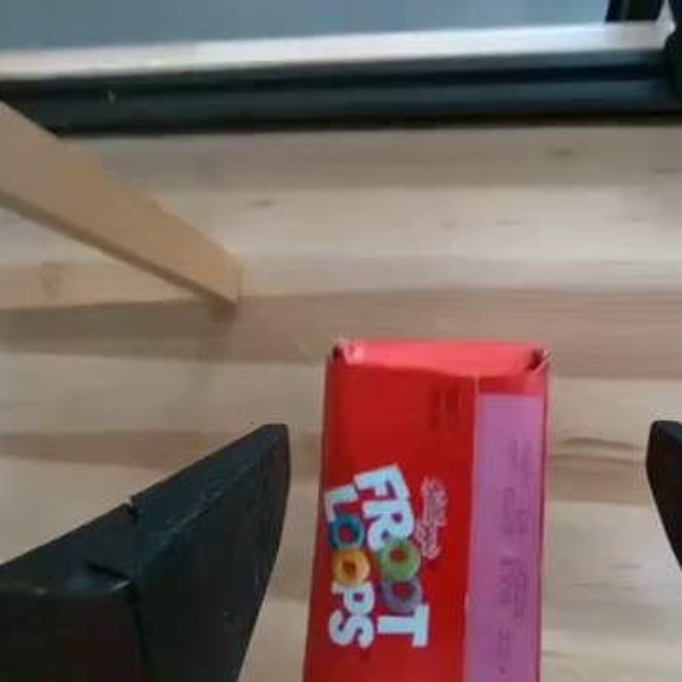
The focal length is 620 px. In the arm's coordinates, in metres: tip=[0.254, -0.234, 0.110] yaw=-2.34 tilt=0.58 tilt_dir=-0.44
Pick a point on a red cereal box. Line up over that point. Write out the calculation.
Red cereal box: pixel (425, 603)
Where the gripper would land: (476, 446)
Gap right in the picture ≈ -0.007 m
Gap up in the picture ≈ -0.025 m
Picture right, in the arm's axes = (cos(yaw), sin(yaw)) = (cos(-2.34), sin(-2.34)) = (-0.696, -0.718)
Picture up, in the arm's axes = (-sin(yaw), cos(yaw)) = (0.718, -0.696)
Move = gap right × picture right + gap up × picture up = -0.007 × (-0.696, -0.718) + (-0.025) × (0.718, -0.696) = (-0.013, 0.022) m
Target = tip + move = (0.254, -0.234) + (-0.013, 0.022) = (0.241, -0.212) m
Distance to move = √((-0.013)² + 0.022²) = 0.026 m
Lined up to begin with (within 0.02 m)? 0.026 ≥ 0.02, so no
